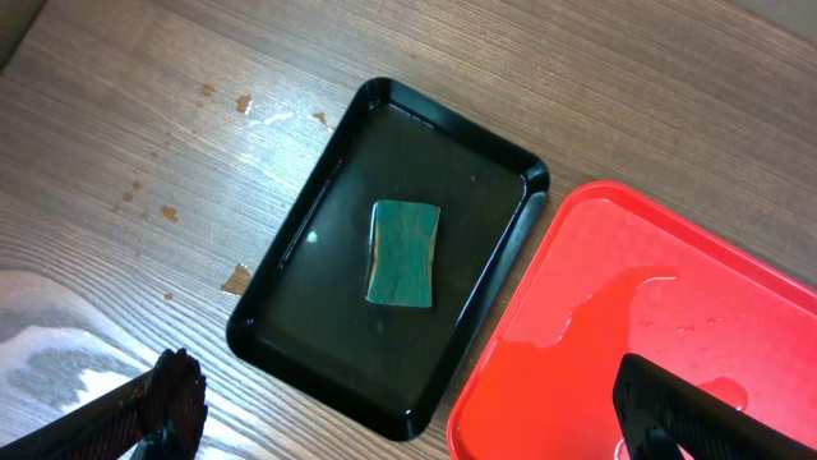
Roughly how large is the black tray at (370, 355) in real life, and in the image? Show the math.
Physical span ≈ 28.3 cm
Edge pixels: (314, 396), (465, 119)
Span in the image = √((465 - 314)² + (396 - 119)²) = 315 px
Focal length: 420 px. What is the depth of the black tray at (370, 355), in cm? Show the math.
Distance from the camera = focal length · physical span / span in the image = 420 · 28.3 / 315 = 37.7 cm
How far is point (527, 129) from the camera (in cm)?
40.2
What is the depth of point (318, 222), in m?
0.387
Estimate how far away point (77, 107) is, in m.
0.391
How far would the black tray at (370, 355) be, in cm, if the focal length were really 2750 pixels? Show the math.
Distance from the camera = focal length · physical span / span in the image = 2750 · 28.3 / 315 = 247.1 cm
